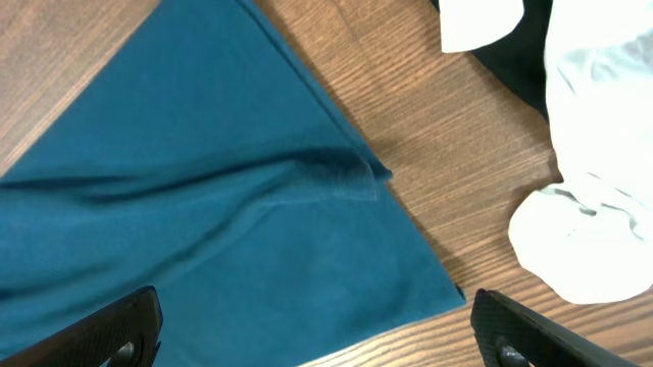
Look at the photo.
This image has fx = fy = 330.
Taking depth into account, the surface at (626,41) and the surface at (563,137) are 5.4 cm apart.
Along the camera's viewing axis, the surface at (289,67) is 23.0 cm out.
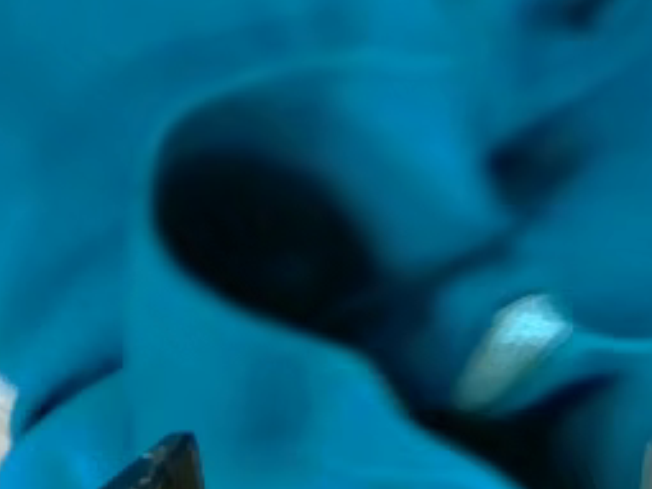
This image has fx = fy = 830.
Taking depth into account, the surface at (144,57) and the surface at (579,154) are 11.4 cm apart.
Along the camera's viewing axis, the surface at (451,328) is 18.7 cm out.
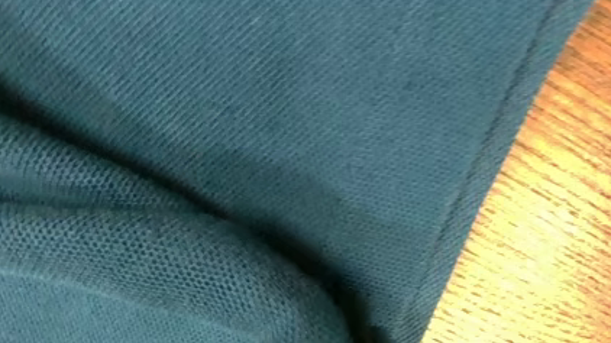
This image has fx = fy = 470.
Taking depth into account, the surface at (559,285) and the surface at (135,129) are 10.0 cm apart.
Along the camera's viewing axis, the surface at (491,184) is 9.6 cm out.
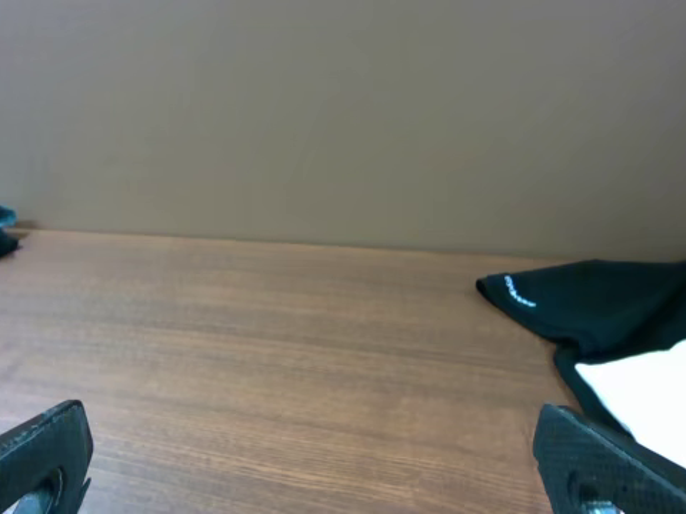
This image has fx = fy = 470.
Taking depth into account, the surface at (133,346) and the surface at (632,147) are 57.4 cm apart.
Along the camera's viewing axis, the surface at (436,209) is 60.1 cm out.
